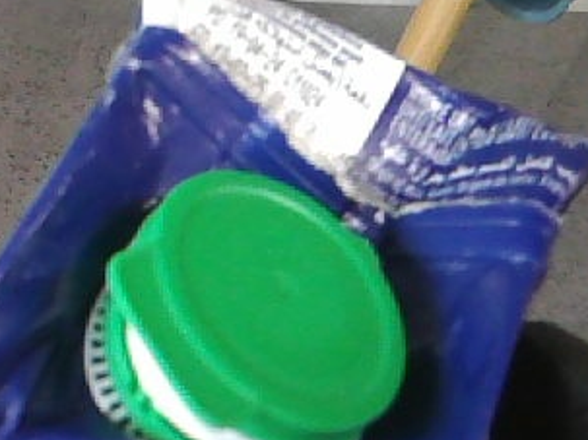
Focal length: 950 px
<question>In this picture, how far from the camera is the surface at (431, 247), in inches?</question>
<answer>Maybe 4.5 inches.</answer>
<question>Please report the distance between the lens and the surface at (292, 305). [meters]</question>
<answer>Roughly 0.097 meters from the viewpoint.</answer>
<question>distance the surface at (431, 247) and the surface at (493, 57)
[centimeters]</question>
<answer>About 53.9 centimeters, straight-line.</answer>
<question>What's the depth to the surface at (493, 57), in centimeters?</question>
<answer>I'd estimate 63.0 centimeters.</answer>
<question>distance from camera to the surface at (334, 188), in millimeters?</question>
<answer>It's 116 millimeters away.</answer>
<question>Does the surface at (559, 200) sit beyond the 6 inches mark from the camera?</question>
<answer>No.</answer>
